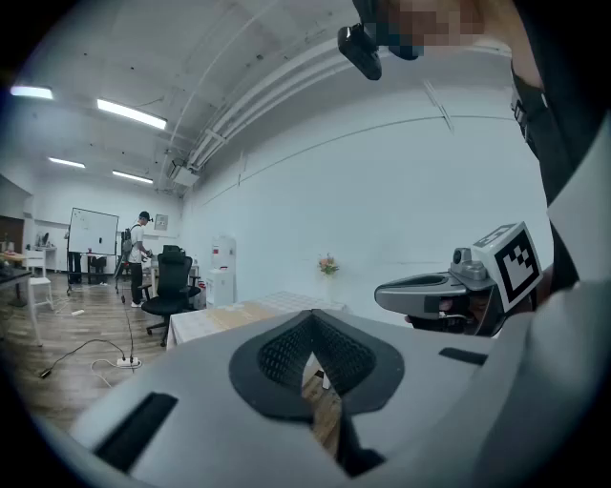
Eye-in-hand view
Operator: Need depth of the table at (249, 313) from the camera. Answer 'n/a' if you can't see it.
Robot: 2.5ft
